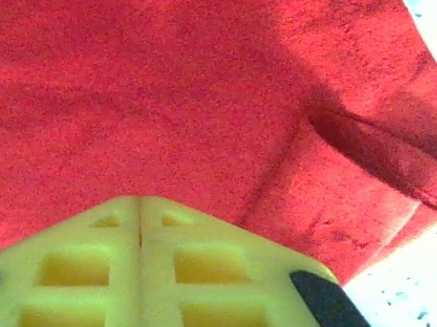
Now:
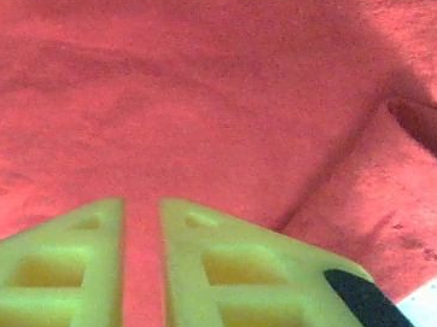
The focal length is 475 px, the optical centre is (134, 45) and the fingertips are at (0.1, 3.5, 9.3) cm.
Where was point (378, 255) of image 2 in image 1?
[316, 250]
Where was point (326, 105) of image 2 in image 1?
[259, 122]
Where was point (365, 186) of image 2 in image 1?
[297, 190]
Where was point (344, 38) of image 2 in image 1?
[268, 62]
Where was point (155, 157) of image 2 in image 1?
[118, 182]
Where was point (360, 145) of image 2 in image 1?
[289, 154]
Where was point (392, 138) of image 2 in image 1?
[313, 145]
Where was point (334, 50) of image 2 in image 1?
[262, 73]
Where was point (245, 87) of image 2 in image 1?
[191, 112]
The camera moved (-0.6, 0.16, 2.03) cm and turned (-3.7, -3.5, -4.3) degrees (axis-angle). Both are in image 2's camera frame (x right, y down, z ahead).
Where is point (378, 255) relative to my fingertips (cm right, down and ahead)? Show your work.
In image 1: (316, 250)
Lens distortion: small
With the camera's turn undone = (316, 250) rotated by (3.7, 3.5, 4.3) degrees = (330, 233)
Shift in x = 330 - 378 = -48 px
Pixels from centre = 330 - 134 = 196 px
Depth = (focal length * move right - pixels from centre * move ahead) / shift = (475 * (-0.6) - 196 * 2.03) / (-48) = (-285 - 397.88) / (-48) = -682.88 / (-48) = 14.2 cm
Right of the camera ~ 7.4 cm
Down from the camera ~ 6.4 cm
Offset = (right, down, depth) - fingertips = (7.4, 6.4, 14.2) - (0.1, 3.5, 9.3) = (7.3, 2.9, 4.9) cm
Would closing now pinch that exact spot? no
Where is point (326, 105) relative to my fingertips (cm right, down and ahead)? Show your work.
In image 1: (259, 122)
Lens distortion: small
With the camera's turn undone = (259, 122) rotated by (3.7, 3.5, 4.3) degrees = (284, 102)
Shift in x = 284 - 326 = -42 px
Pixels from centre = 284 - 134 = 150 px
Depth = (focal length * move right - pixels from centre * move ahead) / shift = (475 * (-0.6) - 150 * 2.03) / (-42) = (-285 - 304.5) / (-42) = -589.5 / (-42) = 14.0 cm
Right of the camera = (x - centre x) * depth / focal length = (326 - 134) * 14.0 / 475 = 5.7 cm
Down from the camera = (y - centre y) * depth / focal length = (105 - 45) * 14.0 / 475 = 1.8 cm
Offset = (right, down, depth) - fingertips = (5.7, 1.8, 14.0) - (0.1, 3.5, 9.3) = (5.6, -1.7, 4.7) cm
Would closing now pinch that exact spot? no
